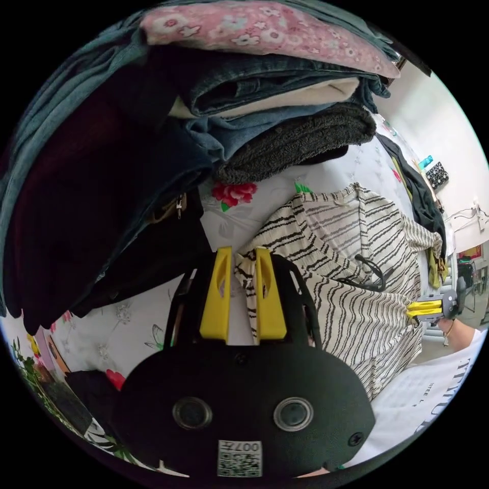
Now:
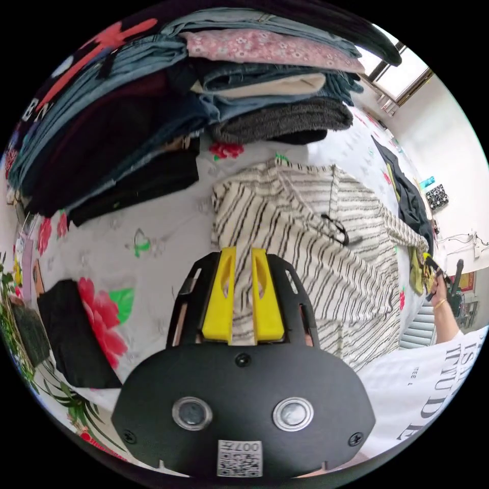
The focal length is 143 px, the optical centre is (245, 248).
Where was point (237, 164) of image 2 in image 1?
[253, 211]
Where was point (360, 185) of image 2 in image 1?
[383, 201]
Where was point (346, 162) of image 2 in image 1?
[362, 172]
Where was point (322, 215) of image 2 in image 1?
[356, 257]
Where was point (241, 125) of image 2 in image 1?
[250, 155]
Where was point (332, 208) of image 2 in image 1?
[364, 243]
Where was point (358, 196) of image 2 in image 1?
[383, 215]
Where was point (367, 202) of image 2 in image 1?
[390, 219]
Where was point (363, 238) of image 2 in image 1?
[394, 268]
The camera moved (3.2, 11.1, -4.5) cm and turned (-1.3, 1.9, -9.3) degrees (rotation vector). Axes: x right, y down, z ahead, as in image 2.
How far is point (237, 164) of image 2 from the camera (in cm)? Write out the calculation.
In image 1: (253, 211)
Lens distortion: too large to triangulate
Estimated depth ≈ 26.0 cm
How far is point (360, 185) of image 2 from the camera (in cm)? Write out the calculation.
In image 1: (383, 201)
Lens distortion: too large to triangulate
Estimated depth ≈ 30.6 cm
